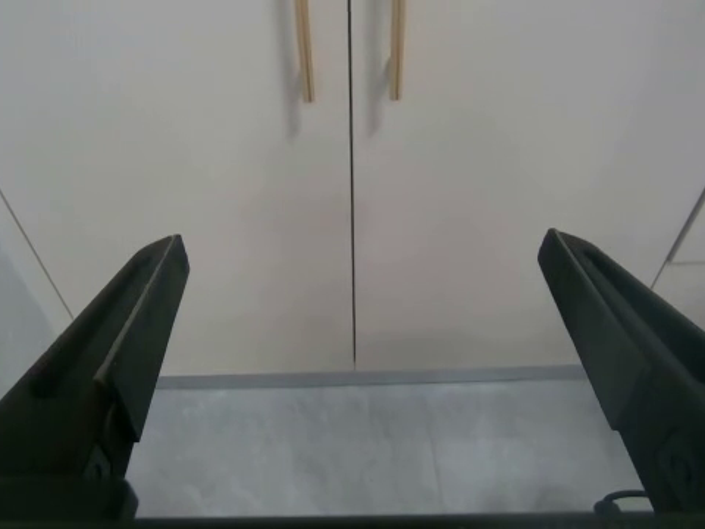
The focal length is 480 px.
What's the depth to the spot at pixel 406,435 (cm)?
72.8 centimeters
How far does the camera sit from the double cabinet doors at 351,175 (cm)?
48.6 centimeters
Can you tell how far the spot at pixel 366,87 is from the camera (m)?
0.426 meters
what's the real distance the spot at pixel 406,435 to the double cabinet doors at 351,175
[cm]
43.4 centimeters
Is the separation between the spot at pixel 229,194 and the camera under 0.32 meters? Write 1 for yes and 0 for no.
0
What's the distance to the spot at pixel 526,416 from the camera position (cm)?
75.4 centimeters
